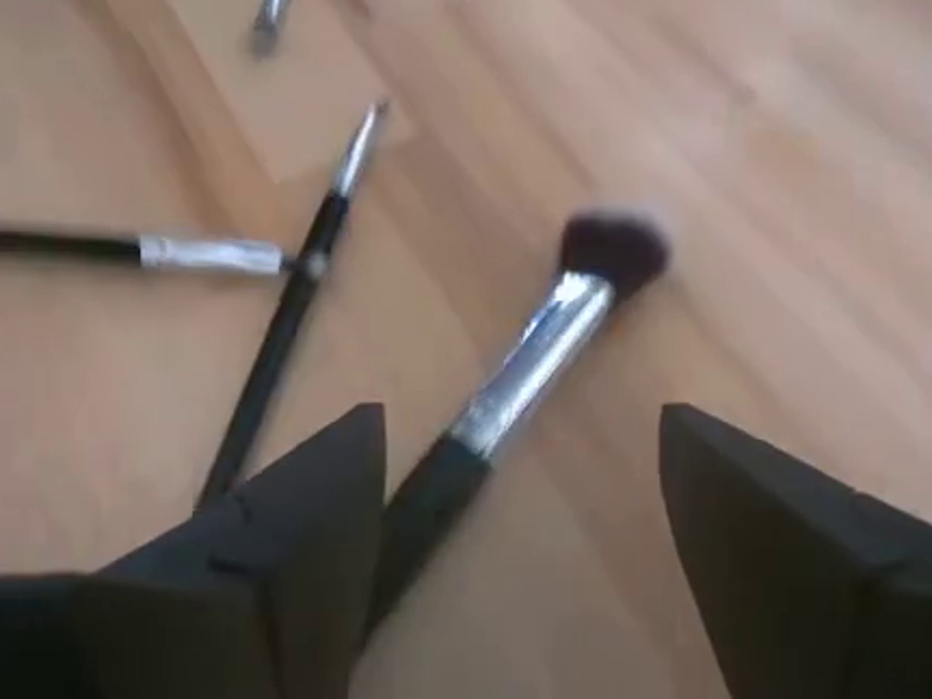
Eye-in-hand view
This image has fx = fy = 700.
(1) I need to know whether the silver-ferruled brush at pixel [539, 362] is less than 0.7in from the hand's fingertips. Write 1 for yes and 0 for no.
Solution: 0
